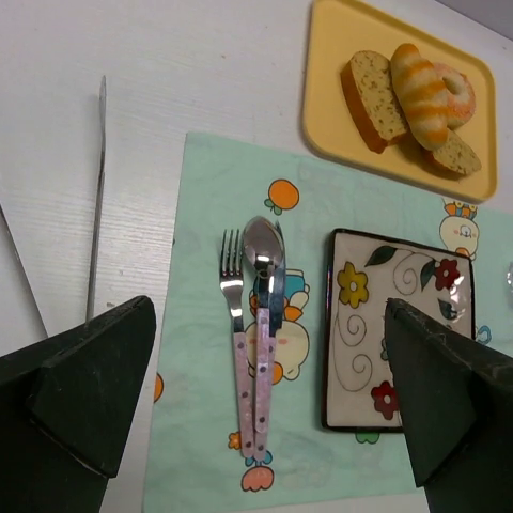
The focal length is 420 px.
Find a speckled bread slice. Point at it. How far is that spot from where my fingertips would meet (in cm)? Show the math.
Where the fingertips would meet: at (267, 307), depth ≈ 14.9 cm
Speckled bread slice: at (377, 114), depth ≈ 49.5 cm
Ahead = object depth - fingertip depth = 49.5 - 14.9 = 34.6 cm
Right of the fingertips ≈ 11.8 cm
Down from the fingertips ≈ -18.9 cm
Total distance = √(ahead² + right² + down²) = √(34.6² + 11.8² + (-18.9)²) = 41.2 cm
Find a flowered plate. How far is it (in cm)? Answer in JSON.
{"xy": [372, 267], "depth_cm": 47.7}
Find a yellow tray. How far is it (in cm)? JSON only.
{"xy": [348, 27], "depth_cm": 53.2}
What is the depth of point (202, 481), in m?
0.377
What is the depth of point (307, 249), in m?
0.456
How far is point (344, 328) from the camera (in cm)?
44.9
